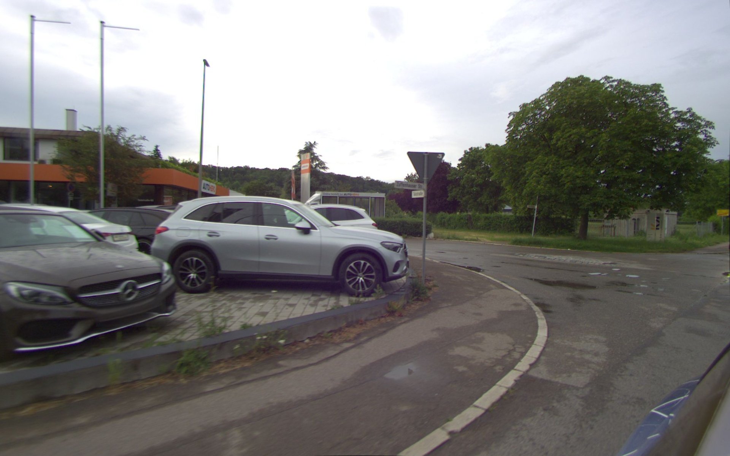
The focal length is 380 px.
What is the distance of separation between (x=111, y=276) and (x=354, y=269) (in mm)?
3482

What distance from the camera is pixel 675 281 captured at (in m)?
9.83

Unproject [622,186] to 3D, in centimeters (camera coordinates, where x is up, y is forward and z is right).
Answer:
(194, 2053, 1429)

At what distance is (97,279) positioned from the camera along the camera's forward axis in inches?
146

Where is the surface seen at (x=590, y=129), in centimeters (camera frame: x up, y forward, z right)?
(511, 2121, 1295)

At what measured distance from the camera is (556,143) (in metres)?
23.1

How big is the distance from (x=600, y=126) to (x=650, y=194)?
440 cm

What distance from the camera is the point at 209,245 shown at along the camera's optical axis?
21.0 ft

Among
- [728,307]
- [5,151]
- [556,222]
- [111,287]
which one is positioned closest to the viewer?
[111,287]

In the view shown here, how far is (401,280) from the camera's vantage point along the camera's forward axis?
756 centimetres

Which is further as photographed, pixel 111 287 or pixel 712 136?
pixel 712 136

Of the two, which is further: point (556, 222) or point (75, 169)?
point (556, 222)

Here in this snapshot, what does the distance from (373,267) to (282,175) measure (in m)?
61.6

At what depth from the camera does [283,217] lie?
7.95 m

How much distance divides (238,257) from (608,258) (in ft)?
47.7

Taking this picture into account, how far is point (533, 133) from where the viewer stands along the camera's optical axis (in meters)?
23.8

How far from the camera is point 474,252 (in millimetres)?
16539

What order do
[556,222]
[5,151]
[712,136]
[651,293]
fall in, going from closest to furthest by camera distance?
1. [651,293]
2. [712,136]
3. [5,151]
4. [556,222]

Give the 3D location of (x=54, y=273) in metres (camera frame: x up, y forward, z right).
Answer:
(-0.45, 3.56, -2.88)

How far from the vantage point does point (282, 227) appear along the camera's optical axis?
6.43 m

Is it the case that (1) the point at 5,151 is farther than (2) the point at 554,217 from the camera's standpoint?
No

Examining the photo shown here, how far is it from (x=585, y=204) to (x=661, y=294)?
14.5 m

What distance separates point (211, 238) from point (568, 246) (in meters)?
20.1
